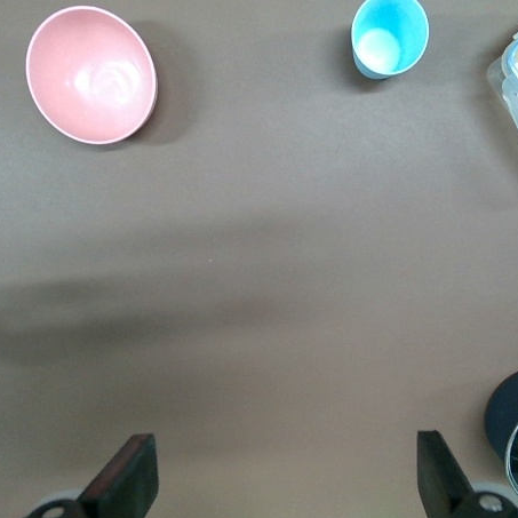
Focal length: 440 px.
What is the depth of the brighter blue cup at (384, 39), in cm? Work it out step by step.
Real size ≈ 8.4 cm
Edge pixels: (352, 39), (427, 39)
Apparent size = 427 - 352 = 75 px
Distance = focal length × real size / apparent size = 440 × 8.4 / 75 = 49.3 cm
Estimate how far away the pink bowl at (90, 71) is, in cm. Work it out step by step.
Real size ≈ 13.5 cm
Edge pixels: (47, 119), (134, 32)
Apparent size = √((134 - 47)² + (119 - 32)²) = 123 px
Distance = focal length × real size / apparent size = 440 × 13.5 / 123 = 48.3 cm
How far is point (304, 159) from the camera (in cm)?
53.6
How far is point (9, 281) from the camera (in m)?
0.56
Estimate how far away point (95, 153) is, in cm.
53.0
